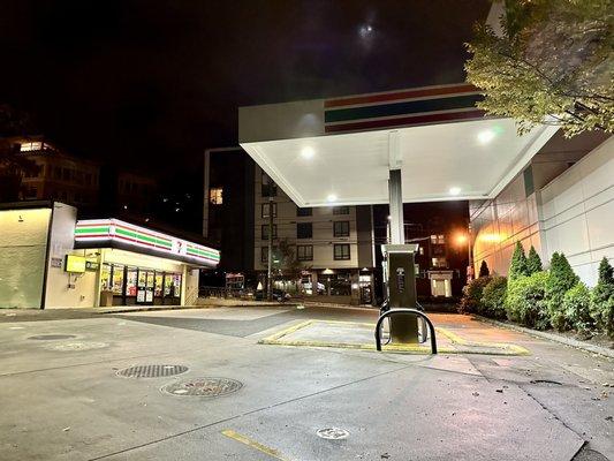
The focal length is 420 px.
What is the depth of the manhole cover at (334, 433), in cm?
405.5
